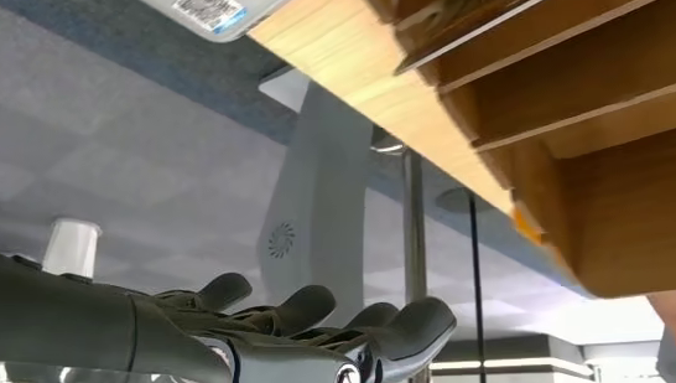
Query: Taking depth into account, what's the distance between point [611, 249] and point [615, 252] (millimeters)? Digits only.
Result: 2
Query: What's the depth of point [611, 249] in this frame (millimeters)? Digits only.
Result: 238
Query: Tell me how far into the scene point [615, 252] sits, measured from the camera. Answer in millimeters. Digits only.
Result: 236
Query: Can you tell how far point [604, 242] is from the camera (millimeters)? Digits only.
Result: 240
